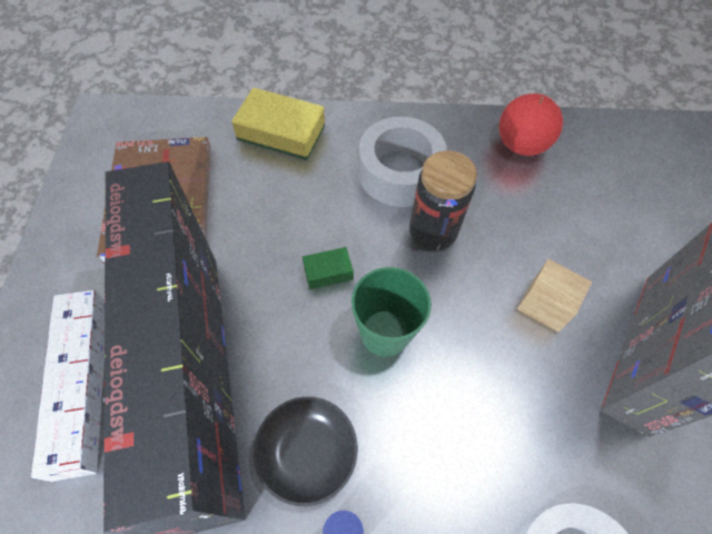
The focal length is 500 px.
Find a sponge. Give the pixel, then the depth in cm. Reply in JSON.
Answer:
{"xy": [279, 122], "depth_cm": 69.3}

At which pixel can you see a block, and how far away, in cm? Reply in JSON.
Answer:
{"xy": [554, 295], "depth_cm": 55.9}

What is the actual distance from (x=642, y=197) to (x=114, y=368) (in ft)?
2.210

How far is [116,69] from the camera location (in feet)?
6.218

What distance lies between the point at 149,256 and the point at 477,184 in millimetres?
451

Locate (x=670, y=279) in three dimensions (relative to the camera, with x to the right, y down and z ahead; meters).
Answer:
(0.341, 0.014, 0.548)

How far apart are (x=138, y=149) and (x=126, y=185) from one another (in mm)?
273

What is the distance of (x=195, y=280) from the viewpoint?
476 millimetres

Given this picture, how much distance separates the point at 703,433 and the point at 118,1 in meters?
2.416

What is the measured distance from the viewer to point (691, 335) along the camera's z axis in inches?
16.97

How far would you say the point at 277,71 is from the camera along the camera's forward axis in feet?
6.247

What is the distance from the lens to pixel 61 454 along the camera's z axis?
1.592 feet

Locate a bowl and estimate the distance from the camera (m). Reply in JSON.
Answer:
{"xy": [305, 451], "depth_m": 0.523}

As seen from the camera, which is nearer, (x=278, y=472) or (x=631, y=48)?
(x=278, y=472)

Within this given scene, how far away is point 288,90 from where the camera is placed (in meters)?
1.858

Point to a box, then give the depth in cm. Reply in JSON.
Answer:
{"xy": [164, 365], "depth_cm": 37.2}

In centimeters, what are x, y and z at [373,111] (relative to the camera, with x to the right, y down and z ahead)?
(2.6, -23.3, 75.6)

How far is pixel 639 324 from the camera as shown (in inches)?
22.48

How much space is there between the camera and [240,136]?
0.714 meters

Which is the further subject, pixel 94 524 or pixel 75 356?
pixel 75 356

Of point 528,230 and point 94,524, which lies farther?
point 528,230
